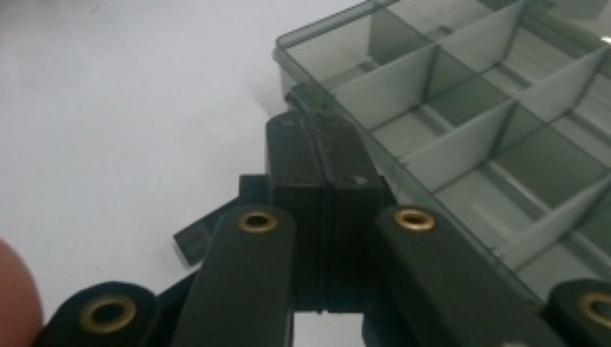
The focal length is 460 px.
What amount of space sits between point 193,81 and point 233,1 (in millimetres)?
87

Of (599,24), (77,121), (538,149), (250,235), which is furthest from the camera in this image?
(599,24)

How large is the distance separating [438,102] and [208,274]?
0.211 m

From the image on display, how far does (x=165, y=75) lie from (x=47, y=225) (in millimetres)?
114

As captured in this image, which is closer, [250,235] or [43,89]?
[250,235]

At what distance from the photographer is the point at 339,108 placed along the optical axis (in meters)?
0.205

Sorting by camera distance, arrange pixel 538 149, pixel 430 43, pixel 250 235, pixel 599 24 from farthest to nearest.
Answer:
pixel 599 24
pixel 430 43
pixel 538 149
pixel 250 235

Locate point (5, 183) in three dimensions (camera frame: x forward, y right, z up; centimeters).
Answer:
(23.1, -15.9, -0.5)

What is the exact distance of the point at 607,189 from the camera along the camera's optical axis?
0.606 feet

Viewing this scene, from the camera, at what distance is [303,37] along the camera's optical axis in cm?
24.1

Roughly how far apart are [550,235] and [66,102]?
0.263 metres

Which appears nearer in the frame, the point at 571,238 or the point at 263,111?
the point at 571,238

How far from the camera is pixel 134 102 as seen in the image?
26.5cm

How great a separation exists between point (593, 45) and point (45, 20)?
0.347m

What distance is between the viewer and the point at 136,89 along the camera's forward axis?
27.2 centimetres

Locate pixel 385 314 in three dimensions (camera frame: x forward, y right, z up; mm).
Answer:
(76, 13, -23)

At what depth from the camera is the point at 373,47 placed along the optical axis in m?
0.272

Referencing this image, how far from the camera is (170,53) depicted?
0.292 metres

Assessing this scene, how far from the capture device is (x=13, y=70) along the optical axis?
11.33 inches

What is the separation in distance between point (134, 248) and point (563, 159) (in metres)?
0.189

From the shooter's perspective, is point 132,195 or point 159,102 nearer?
point 132,195

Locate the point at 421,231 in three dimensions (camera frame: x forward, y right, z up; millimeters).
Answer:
(72, 18, -9)

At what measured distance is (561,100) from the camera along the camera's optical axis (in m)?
0.235
